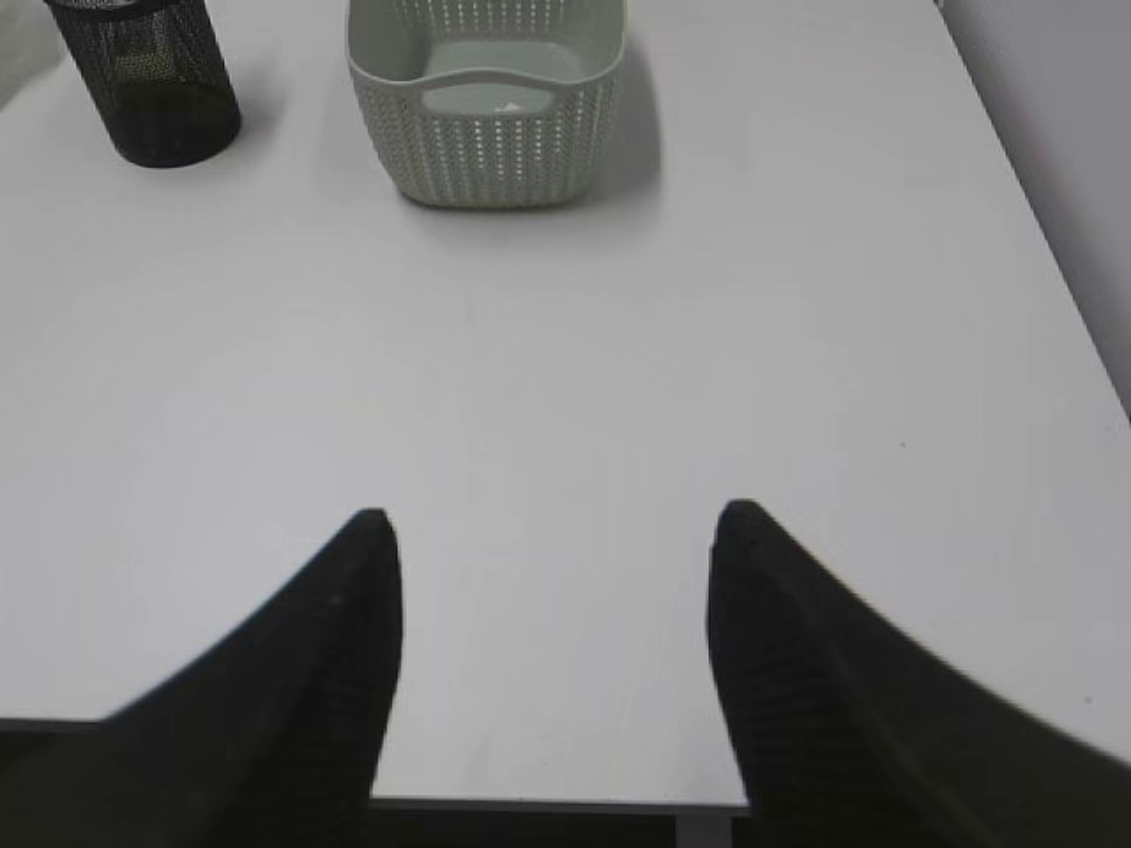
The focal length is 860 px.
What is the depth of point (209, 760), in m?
0.066
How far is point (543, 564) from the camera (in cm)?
35.6
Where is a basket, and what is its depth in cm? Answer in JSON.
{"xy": [478, 142], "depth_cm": 44.3}
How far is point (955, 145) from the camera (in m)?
0.526
